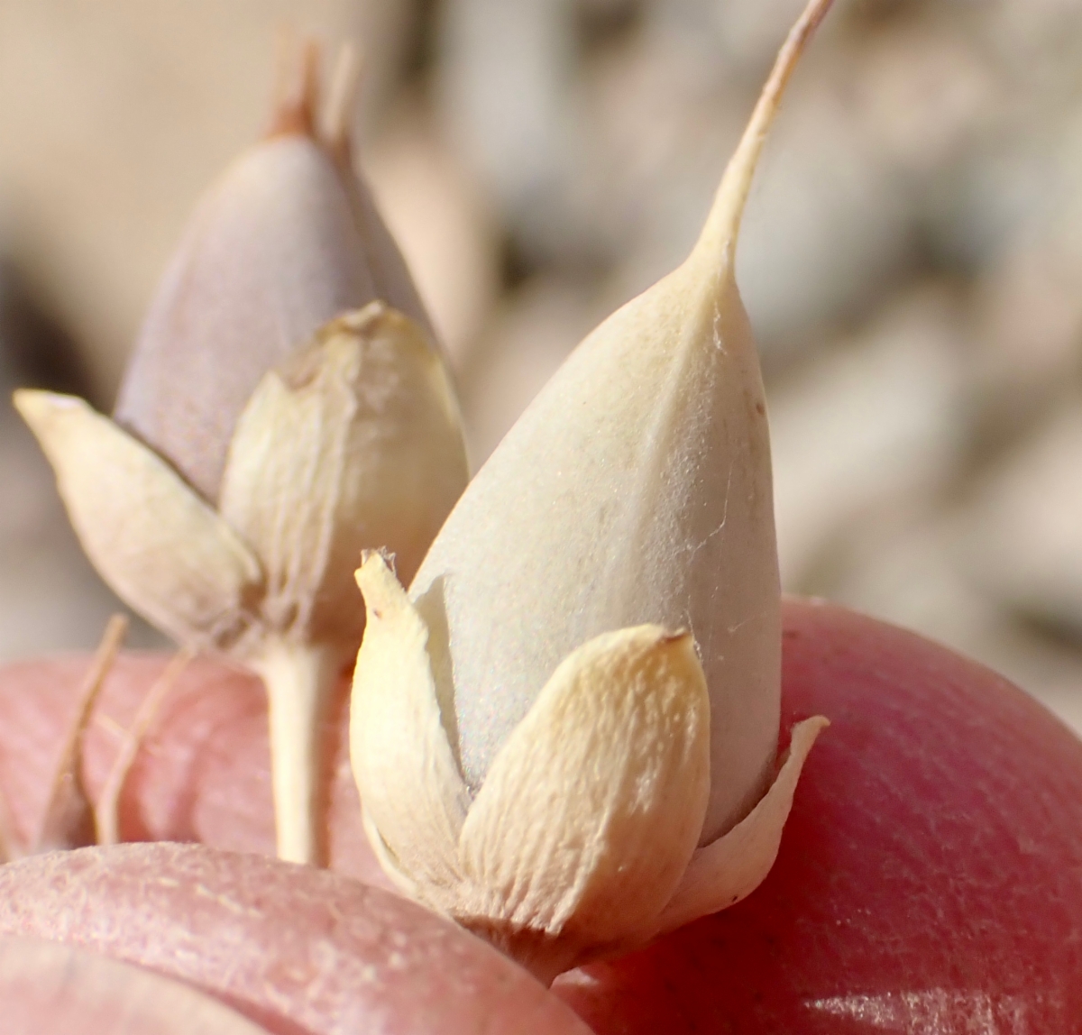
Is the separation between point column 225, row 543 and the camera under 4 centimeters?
yes

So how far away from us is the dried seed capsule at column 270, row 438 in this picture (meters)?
Around 0.028 meters.

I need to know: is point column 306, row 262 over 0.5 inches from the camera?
yes

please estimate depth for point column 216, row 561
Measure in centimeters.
2.8 centimeters or so.

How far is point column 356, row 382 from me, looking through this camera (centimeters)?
It's about 2.8 centimeters away.

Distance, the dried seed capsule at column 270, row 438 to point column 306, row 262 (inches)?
Somewhere around 0.1 inches.

